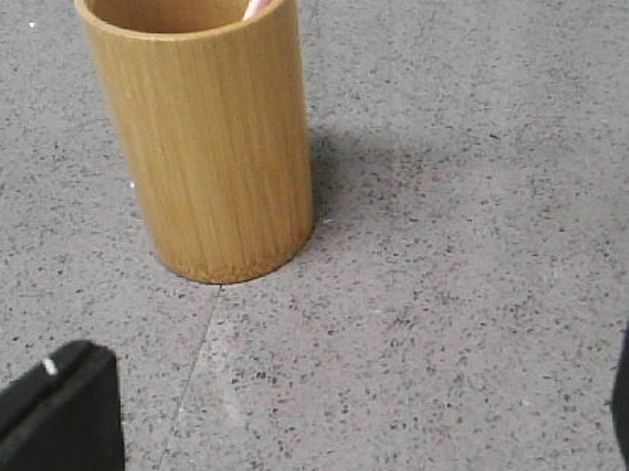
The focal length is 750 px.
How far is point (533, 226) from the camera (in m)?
0.362
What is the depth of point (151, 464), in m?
0.282
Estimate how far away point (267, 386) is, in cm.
30.3
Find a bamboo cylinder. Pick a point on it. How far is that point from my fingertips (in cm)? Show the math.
Where the fingertips would meet: pixel (367, 389), depth ≈ 11.7 cm
Bamboo cylinder: pixel (202, 83), depth ≈ 27.0 cm
Forward = object depth − fingertip depth = 27.0 − 11.7 = 15.3 cm
Right of the fingertips ≈ -5.5 cm
Down from the fingertips ≈ -6.8 cm
Straight-line distance = √(forward² + right² + down²) = √(15.3² + (-5.5)² + (-6.8)²) = 17.6 cm
